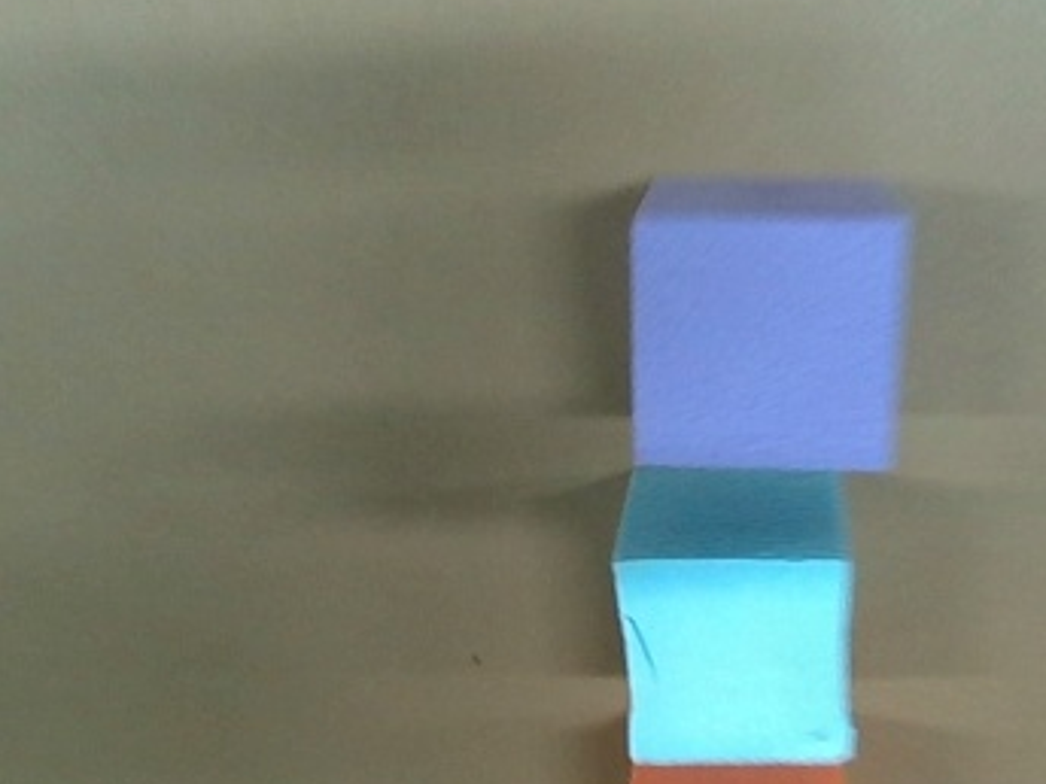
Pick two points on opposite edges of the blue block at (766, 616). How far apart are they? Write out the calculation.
Real size ≈ 5.5 cm
Opposite edges: (621, 616), (849, 616)
Size in pixels = 849 - 621 = 228 px
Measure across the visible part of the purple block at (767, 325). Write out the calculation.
Real size ≈ 5.8 cm
Opposite edges: (633, 325), (904, 325)
Size in pixels = 904 - 633 = 271 px
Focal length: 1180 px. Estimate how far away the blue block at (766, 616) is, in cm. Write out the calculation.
Distance = focal length * real size / size in pixels = 1180 * 5.5 / 228 = 28.5 cm
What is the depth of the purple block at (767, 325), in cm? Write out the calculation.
Distance = focal length * real size / size in pixels = 1180 * 5.8 / 271 = 25.3 cm
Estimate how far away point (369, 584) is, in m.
0.36
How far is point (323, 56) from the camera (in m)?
0.30
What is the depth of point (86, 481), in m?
0.36
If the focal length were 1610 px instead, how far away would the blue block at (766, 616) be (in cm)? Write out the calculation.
Distance = focal length * real size / size in pixels = 1610 * 5.5 / 228 = 38.8 cm
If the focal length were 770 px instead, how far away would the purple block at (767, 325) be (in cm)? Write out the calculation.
Distance = focal length * real size / size in pixels = 770 * 5.8 / 271 = 16.5 cm
